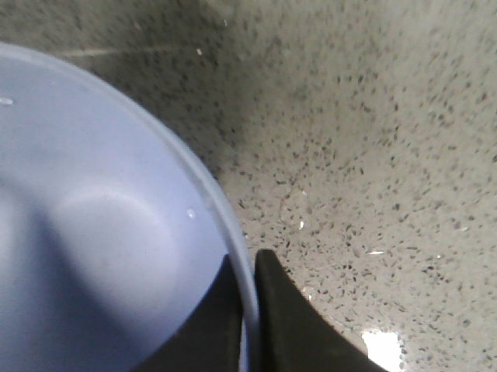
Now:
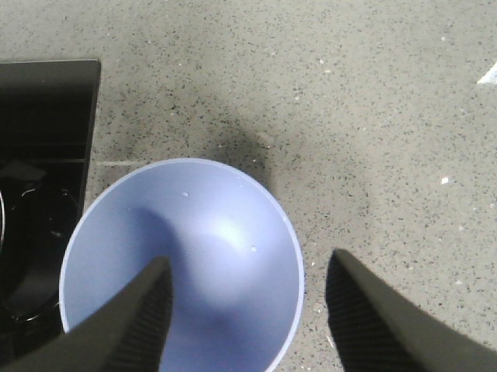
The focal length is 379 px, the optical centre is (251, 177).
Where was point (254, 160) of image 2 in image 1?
[199, 50]
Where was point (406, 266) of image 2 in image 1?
[455, 226]
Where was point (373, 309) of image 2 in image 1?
on the gripper
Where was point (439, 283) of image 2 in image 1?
out of view
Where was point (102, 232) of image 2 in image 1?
out of view
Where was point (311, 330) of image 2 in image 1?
hidden
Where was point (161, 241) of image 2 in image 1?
hidden
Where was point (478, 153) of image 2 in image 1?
out of view
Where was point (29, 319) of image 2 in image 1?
out of view
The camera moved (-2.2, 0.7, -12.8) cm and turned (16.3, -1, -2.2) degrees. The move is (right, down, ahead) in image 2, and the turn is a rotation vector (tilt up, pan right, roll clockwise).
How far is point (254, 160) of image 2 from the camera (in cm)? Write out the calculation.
Same point in image 1: (199, 50)
Lens distortion: small
Corrected for the turn = (199, 50) rotated by (-16.3, 1, 2.2) degrees = (211, 161)
Disparity in x = 211 − 254 = -43 px
Pixels from centre = 211 − 251 = -40 px
Depth = (focal length × move right − pixels from centre × move ahead) ÷ disparity = (379 × (-2.2) − (-40) × (-12.8)) ÷ (-43) = (-833.8 − 512) ÷ (-43) = -1345.8 ÷ (-43) = 31.3 cm
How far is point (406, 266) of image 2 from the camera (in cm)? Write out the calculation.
Same point in image 1: (455, 226)
Lens distortion: small
Corrected for the turn = (455, 226) rotated by (-16.3, 1, 2.2) degrees = (477, 353)
Disparity in y = 353 − 266 = 87 px
Pixels from centre = 353 − 177 = 176 px
Depth = (focal length × move down − pixels from centre × move ahead) ÷ disparity = (379 × 0.7 − 176 × (-12.8)) ÷ 87 = (265.3 − (-2252.8)) ÷ 87 = 2518.1 ÷ 87 = 28.9 cm
